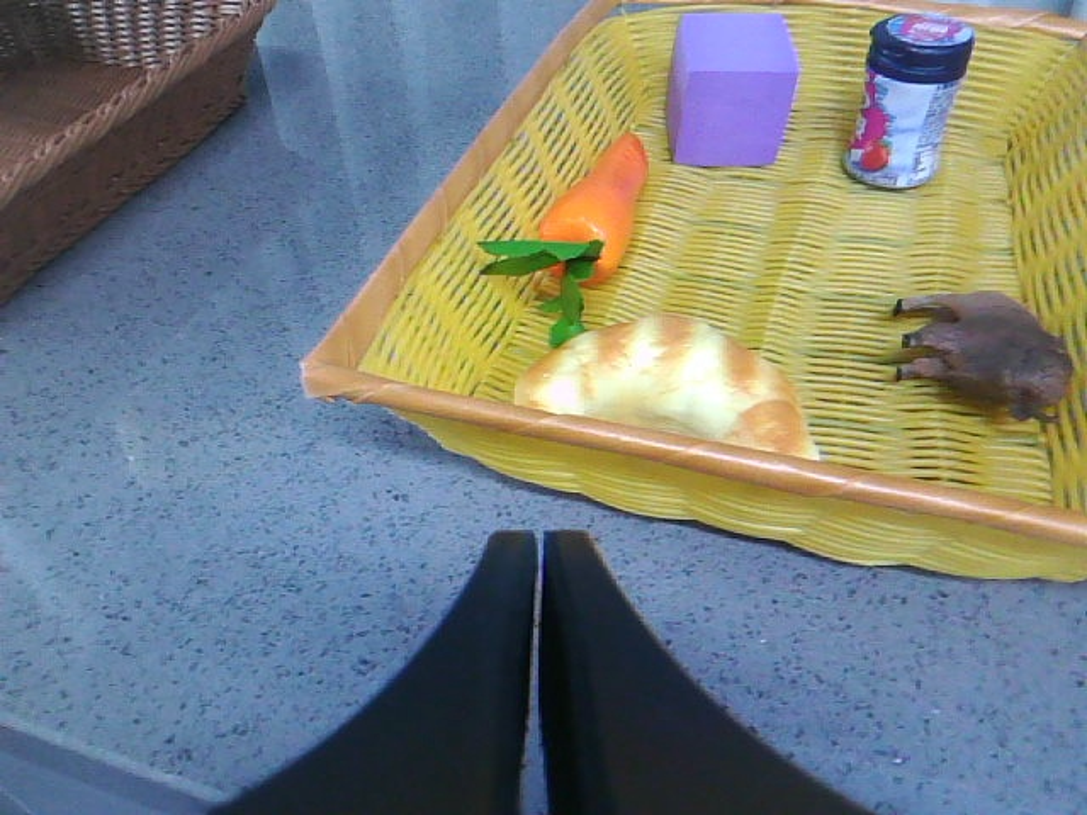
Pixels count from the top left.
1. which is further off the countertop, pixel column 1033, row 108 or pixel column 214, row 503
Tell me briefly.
The one that's higher is pixel column 1033, row 108.
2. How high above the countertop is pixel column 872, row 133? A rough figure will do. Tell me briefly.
Relative to the countertop, the height of pixel column 872, row 133 is 4 centimetres.
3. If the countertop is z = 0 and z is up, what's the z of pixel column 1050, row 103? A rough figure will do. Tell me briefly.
Pixel column 1050, row 103 is 3 centimetres above the countertop.
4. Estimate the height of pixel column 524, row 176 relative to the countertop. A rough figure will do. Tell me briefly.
Measured up from the countertop, pixel column 524, row 176 is at 5 centimetres.
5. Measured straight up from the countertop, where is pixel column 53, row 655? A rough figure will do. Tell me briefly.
Pixel column 53, row 655 is 0 centimetres above the countertop.
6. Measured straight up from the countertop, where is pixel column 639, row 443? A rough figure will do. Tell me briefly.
Relative to the countertop, the height of pixel column 639, row 443 is 8 centimetres.
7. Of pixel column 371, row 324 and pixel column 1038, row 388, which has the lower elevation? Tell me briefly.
Of pixel column 371, row 324 and pixel column 1038, row 388, pixel column 1038, row 388 is lower.
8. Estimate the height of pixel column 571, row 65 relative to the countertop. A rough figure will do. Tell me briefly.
Measured up from the countertop, pixel column 571, row 65 is at 6 centimetres.
